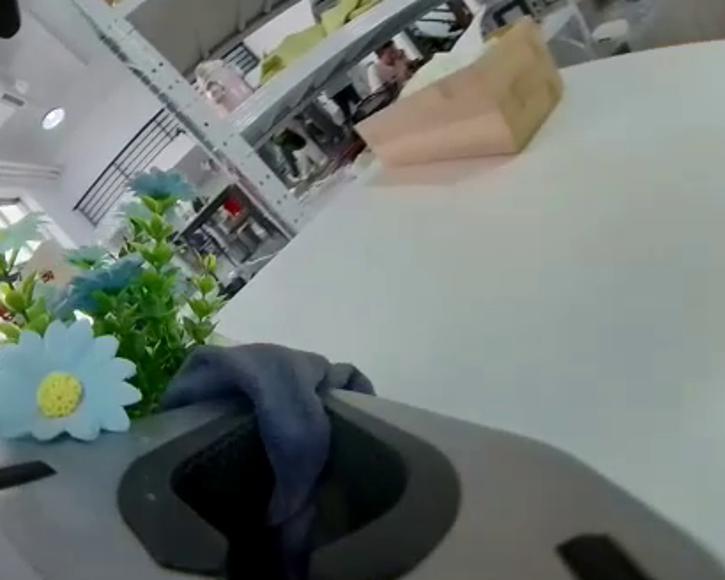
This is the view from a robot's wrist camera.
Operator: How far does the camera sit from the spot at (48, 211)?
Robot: 3217mm
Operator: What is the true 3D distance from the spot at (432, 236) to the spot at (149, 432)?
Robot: 215mm
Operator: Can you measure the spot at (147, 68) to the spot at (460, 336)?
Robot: 735mm
